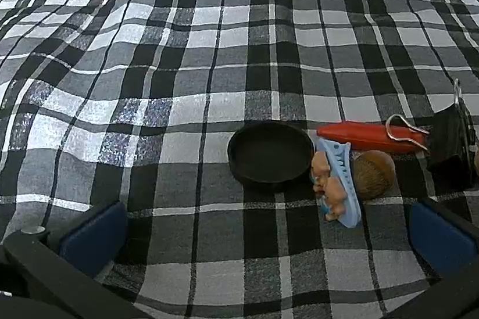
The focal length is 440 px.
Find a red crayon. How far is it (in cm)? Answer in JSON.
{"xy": [361, 136], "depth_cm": 17.3}
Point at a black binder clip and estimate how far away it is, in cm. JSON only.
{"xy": [451, 140], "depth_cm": 16.5}
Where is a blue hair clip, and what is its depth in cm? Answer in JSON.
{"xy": [338, 181], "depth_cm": 14.6}
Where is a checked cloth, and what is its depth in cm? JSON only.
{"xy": [157, 59], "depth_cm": 22.2}
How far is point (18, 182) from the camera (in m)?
0.155
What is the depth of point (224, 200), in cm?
15.7
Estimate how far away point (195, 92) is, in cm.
20.2
